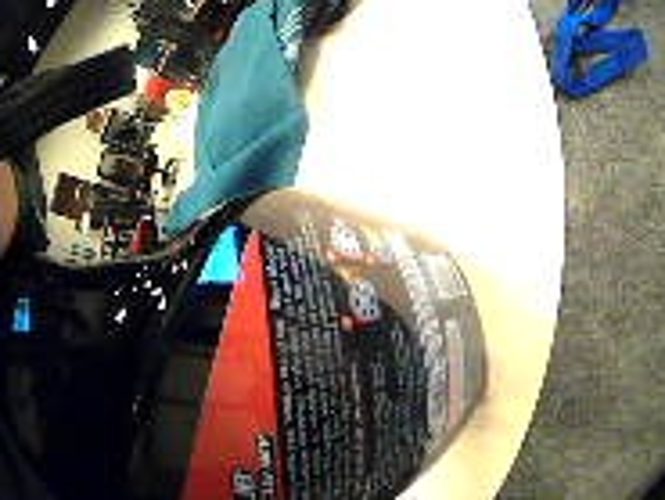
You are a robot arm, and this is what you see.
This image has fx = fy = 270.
1. More than 30 cm between the camera and point (425, 116)? (Y/N)
N.
2. Which of point (354, 102) and point (203, 167) is at the front, depth-wise?
Point (354, 102).
3. Next: point (364, 91) or point (562, 88), which is closer to the camera?
Point (562, 88).
4. What is the depth value of point (519, 289) (centimeters)?
11.5 cm.
5. How far off is point (519, 250) from whoever took this picture (centimeters)?
11.5 cm.
6. Estimate how far point (203, 167) lies from point (519, 289) in the physical scene. I need it in centimeters.
35.3 cm.
